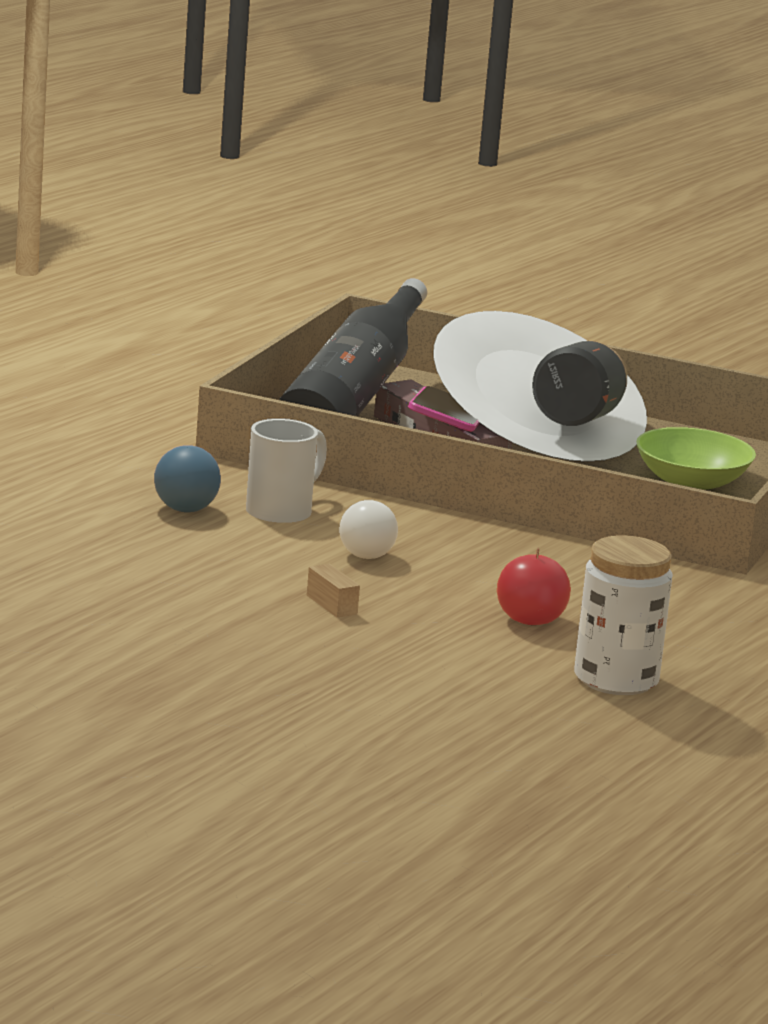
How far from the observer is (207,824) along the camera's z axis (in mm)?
2406

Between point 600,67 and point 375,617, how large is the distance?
2.455 meters

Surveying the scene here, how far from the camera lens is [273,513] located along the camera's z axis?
3.026m

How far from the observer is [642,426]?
329.9cm

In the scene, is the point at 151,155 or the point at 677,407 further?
the point at 151,155

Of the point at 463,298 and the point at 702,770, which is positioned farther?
the point at 463,298

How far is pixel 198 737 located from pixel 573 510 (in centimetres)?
63.5

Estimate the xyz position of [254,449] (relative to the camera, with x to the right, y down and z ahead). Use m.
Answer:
(-0.128, -0.062, 3.019)

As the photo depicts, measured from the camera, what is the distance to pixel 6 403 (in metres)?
3.291

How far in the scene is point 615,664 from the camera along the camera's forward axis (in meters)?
2.689

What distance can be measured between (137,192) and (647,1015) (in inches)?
85.25

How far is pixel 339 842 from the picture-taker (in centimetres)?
239.6

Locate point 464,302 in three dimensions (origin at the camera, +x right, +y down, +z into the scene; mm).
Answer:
(100, -260, 3780)

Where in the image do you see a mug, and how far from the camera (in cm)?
(283, 469), 300.9 cm

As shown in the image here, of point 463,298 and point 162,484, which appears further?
point 463,298

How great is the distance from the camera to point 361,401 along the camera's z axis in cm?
322.8

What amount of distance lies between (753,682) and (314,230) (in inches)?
56.70

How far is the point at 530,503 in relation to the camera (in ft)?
10.061
